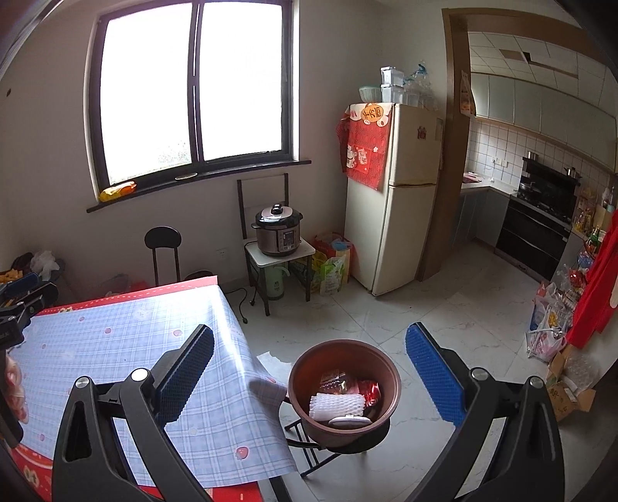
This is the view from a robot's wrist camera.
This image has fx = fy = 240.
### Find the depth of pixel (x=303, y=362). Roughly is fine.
about 0.53 m

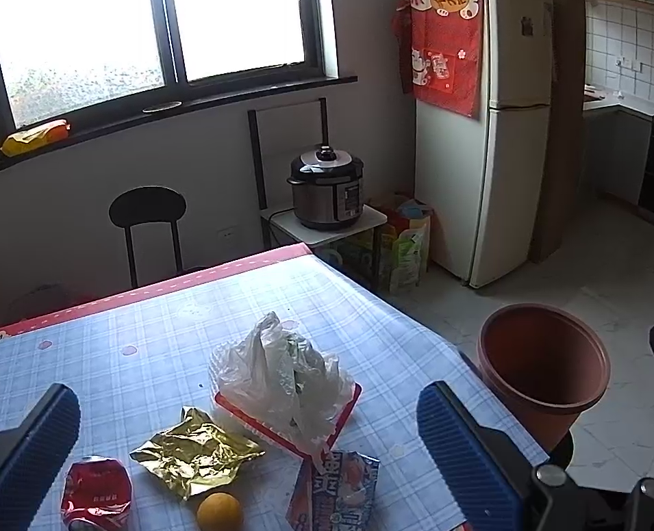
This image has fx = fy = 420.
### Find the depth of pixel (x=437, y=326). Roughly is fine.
about 1.75 m

